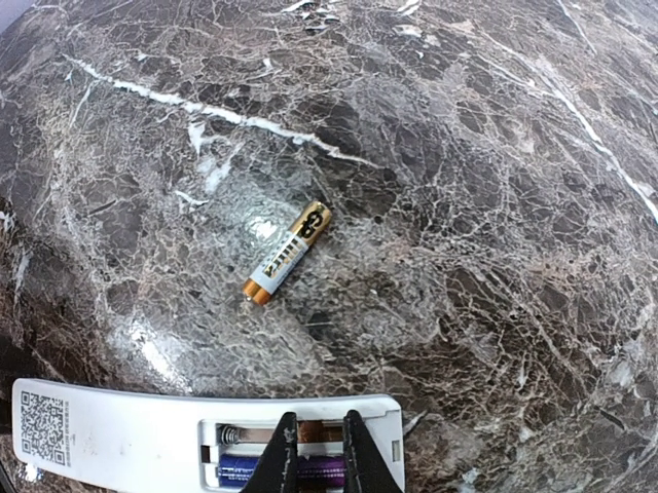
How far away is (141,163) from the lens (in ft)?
0.509

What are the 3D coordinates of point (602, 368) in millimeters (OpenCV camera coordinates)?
(113, 48, 103)

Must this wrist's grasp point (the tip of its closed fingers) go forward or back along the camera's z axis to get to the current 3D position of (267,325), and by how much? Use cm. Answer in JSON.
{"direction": "forward", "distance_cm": 3.0}

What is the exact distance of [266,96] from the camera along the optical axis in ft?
0.527

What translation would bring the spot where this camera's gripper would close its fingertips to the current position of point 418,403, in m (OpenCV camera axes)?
(0.034, 0.001, 0.016)

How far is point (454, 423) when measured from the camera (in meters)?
0.106

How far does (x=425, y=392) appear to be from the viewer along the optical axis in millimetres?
110

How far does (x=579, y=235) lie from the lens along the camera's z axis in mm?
122

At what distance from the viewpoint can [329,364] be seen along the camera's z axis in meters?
0.117

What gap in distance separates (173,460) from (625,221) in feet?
0.680

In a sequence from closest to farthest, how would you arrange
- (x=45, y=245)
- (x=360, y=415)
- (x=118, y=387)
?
(x=360, y=415), (x=118, y=387), (x=45, y=245)

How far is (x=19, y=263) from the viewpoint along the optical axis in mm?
145

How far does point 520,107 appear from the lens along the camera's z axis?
0.147 meters

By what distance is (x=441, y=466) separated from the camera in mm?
101

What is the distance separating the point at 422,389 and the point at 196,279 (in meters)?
0.093

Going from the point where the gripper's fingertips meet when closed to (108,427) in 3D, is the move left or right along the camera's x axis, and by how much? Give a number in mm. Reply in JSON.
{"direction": "left", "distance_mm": 71}

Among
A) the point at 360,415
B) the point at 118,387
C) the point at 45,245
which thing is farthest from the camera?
the point at 45,245

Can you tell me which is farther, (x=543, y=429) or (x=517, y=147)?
(x=517, y=147)

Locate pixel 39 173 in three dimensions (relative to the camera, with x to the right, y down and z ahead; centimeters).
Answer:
(-17.1, -4.5, 16.5)

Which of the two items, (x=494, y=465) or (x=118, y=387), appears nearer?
(x=494, y=465)

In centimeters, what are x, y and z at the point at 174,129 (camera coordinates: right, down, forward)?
(-7.3, -5.9, 16.0)

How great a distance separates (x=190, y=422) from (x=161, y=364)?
36 millimetres

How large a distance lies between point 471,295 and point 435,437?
5.2cm

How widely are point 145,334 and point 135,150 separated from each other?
0.094 metres

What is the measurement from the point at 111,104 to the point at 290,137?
121 mm

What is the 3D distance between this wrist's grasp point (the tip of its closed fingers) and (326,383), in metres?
0.022

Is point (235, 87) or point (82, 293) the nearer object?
point (82, 293)
